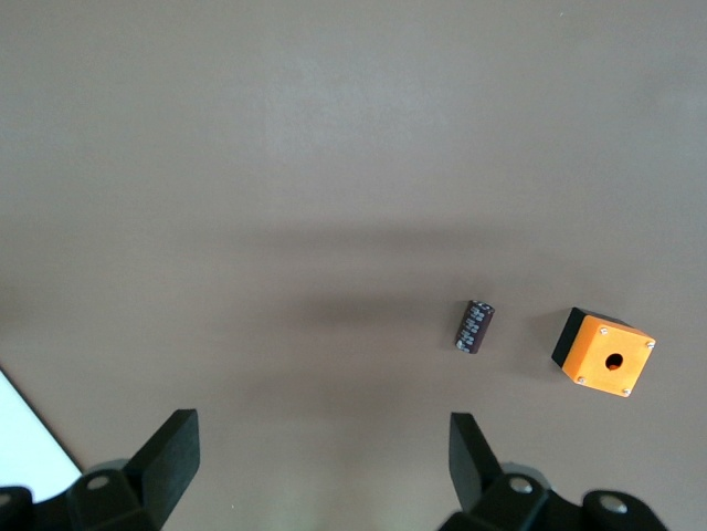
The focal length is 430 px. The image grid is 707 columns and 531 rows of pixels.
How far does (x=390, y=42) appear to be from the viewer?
0.468m

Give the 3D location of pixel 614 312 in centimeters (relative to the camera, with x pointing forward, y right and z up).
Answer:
(54.3, 33.1, -5.8)

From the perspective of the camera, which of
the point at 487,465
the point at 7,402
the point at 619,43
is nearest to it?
the point at 487,465

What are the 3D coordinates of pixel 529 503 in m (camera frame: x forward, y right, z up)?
(0.098, 0.040, -0.055)

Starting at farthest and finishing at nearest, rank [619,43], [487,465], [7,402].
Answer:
[7,402]
[619,43]
[487,465]

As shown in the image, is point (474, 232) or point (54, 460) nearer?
point (474, 232)

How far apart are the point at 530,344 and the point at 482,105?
30.5 centimetres

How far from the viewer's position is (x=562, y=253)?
52.5 centimetres

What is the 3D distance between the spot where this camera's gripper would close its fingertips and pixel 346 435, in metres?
0.459

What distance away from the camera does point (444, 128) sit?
0.490 m

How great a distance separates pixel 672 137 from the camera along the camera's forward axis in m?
0.491

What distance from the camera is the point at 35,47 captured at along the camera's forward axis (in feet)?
1.541

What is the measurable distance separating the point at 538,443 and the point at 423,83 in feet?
1.632

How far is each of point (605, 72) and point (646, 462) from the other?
52.6 cm

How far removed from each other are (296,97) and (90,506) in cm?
45.5

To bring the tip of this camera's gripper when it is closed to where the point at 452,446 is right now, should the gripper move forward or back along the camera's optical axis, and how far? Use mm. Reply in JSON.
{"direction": "back", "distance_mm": 24}

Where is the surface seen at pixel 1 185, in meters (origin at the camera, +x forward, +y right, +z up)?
(0.507, -0.424, 0.098)

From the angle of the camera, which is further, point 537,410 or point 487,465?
point 537,410

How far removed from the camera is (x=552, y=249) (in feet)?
1.718

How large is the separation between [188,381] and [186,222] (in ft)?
0.700

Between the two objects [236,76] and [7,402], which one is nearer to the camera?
[236,76]

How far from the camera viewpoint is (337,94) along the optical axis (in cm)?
48.1

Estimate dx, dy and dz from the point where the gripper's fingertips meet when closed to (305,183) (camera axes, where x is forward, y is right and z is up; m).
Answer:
(0.341, -0.049, 0.159)

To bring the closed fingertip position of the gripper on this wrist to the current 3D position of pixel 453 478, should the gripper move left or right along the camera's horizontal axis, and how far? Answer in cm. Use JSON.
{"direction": "right", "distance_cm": 4.3}

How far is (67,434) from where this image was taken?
0.591m

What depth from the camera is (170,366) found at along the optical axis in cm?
56.4

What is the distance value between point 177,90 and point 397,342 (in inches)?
15.71
